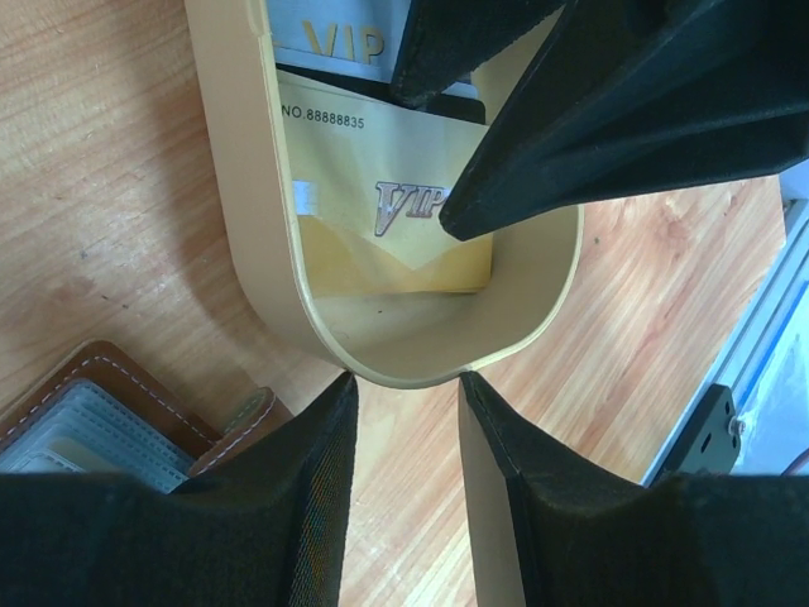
what's the forward distance to the tan oval dish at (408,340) from the fingertips along the gripper's axis
Report lengths in cm.
1.8 cm
With 4 cm more along my pointing direction, would I still be short of the pale VIP card at (338,37)? (Y/N)
Y
Compute the lateral displacement of the pale VIP card at (338,37) from the center of the fingertips. Report lengths in cm.
2.1 cm left
Gripper needs to go left or right to reach the gold credit card at (378,154)?
left
If the hand keeps moving straight where it points, how far until the fingertips are level with the gold credit card at (378,154)? Report lengths in cm.
5.2 cm
